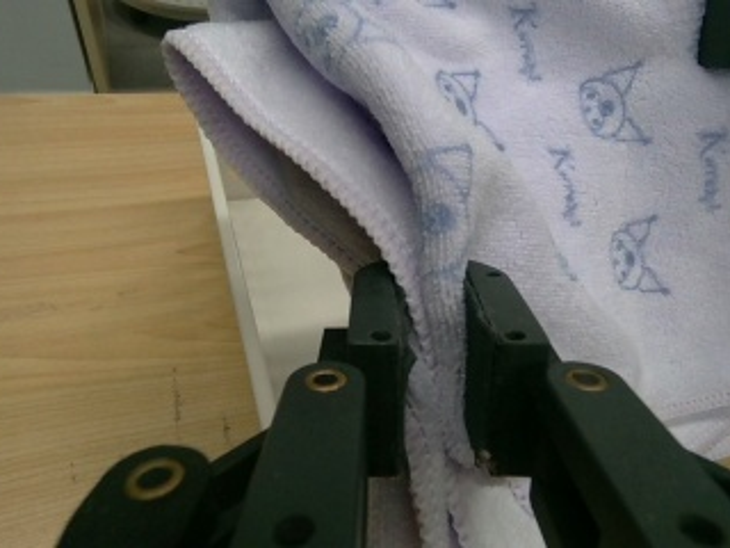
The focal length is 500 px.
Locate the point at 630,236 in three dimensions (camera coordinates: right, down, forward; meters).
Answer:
(0.091, -0.013, 0.166)

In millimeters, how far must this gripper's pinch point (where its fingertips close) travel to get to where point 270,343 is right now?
168

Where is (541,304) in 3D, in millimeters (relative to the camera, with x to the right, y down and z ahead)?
(46, 8, 127)

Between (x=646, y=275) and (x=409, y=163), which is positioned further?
(x=646, y=275)

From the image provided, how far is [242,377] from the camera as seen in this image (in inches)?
9.94

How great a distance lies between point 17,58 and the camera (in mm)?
1123

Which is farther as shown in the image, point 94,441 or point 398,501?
point 94,441

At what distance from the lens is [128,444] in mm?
222

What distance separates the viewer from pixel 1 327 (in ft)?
0.819

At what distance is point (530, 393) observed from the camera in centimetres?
7.7

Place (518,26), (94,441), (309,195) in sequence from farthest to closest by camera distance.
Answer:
(94,441) > (518,26) > (309,195)

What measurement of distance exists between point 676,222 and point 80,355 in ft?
0.876

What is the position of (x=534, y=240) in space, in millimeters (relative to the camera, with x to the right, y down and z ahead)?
(44, -9, 127)

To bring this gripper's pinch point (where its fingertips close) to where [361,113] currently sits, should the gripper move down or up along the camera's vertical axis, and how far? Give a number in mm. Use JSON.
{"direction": "up", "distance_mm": 42}

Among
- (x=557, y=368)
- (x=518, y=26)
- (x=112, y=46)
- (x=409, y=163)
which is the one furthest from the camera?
(x=112, y=46)

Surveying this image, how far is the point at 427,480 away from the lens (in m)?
0.090

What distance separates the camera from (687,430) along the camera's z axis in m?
0.153

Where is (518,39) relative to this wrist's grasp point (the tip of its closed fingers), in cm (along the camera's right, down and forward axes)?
(3.8, -8.4, 4.7)

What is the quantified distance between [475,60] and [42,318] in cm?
24.2

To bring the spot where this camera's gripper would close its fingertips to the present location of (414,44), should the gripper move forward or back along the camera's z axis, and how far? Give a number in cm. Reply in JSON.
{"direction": "forward", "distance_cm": 2.2}

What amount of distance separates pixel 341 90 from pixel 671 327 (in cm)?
13.7

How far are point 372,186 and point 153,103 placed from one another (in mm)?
366

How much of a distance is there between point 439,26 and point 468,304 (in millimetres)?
90

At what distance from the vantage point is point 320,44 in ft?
0.329

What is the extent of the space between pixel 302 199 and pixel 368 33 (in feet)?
0.129

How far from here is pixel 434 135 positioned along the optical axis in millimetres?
94
